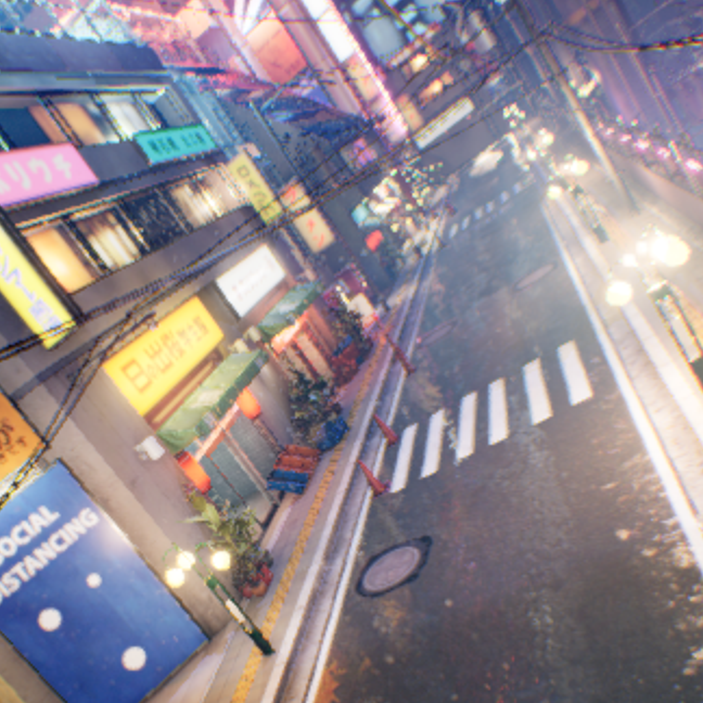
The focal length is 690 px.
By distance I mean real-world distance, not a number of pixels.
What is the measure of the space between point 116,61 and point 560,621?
20606mm

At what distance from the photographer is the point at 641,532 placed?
29.0 feet

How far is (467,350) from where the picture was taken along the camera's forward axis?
20.0m

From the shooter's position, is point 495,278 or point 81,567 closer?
point 81,567

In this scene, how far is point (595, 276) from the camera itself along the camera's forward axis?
19.0 m

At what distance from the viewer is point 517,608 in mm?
8697

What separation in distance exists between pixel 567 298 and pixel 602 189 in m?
9.12

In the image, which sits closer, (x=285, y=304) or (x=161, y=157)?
(x=161, y=157)

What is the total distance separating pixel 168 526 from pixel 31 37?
13.3 metres

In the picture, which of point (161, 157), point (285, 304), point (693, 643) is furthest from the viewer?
point (285, 304)

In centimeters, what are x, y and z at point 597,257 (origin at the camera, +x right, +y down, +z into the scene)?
(599, -213, 1967)

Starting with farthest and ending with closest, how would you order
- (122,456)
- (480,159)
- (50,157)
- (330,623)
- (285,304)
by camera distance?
(480,159)
(285,304)
(50,157)
(122,456)
(330,623)

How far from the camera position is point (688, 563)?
7.93 metres

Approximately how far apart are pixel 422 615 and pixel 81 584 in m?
5.89

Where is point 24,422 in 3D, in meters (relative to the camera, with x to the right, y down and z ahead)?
(-5.56, 1.17, 11.09)

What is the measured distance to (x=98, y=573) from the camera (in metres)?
11.3

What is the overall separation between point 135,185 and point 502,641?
49.7ft

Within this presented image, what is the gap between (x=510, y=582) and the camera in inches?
365

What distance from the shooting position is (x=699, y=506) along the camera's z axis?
8.69 meters

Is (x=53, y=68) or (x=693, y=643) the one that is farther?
(x=53, y=68)

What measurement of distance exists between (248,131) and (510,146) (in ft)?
111

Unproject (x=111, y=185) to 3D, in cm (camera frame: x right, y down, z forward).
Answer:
(-607, -407, 1765)

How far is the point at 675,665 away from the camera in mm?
6723
